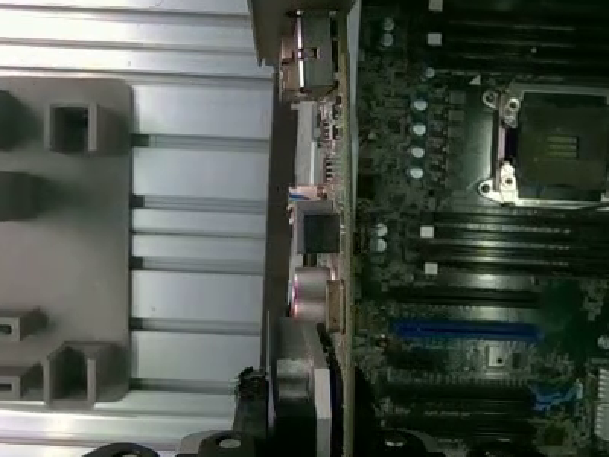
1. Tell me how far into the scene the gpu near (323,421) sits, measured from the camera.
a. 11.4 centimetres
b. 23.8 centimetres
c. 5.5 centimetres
a. 11.4 centimetres
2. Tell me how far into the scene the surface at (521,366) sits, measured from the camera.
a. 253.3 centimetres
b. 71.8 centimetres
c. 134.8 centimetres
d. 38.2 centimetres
d. 38.2 centimetres
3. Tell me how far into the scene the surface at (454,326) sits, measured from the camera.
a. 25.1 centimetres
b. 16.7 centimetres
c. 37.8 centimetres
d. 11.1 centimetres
c. 37.8 centimetres
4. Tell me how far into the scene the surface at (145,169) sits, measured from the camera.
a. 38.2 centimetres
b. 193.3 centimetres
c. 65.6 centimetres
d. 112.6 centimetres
a. 38.2 centimetres
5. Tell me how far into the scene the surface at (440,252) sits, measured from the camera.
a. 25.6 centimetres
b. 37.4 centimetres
b. 37.4 centimetres
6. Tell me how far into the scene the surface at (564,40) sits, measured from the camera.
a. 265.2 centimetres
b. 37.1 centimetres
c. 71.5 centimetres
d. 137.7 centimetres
b. 37.1 centimetres
